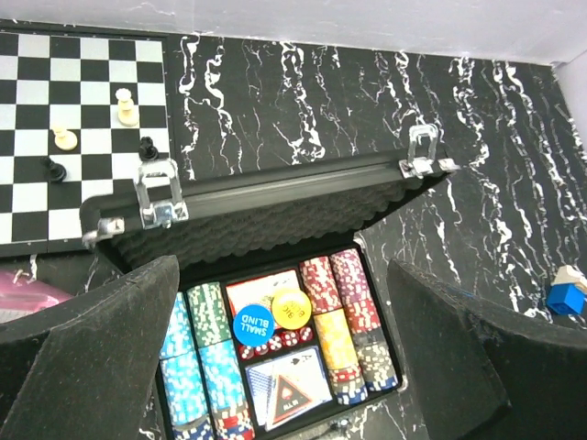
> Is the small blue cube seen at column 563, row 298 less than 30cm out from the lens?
nope
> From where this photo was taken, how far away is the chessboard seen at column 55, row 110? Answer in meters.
The depth is 0.452m.
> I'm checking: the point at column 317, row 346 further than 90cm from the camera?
nope
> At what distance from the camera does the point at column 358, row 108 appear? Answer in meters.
The camera is 0.601m from the point at column 358, row 108.
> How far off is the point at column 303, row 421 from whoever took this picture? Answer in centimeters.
It's 41.0cm away.
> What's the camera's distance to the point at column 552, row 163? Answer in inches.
That's 26.8in.
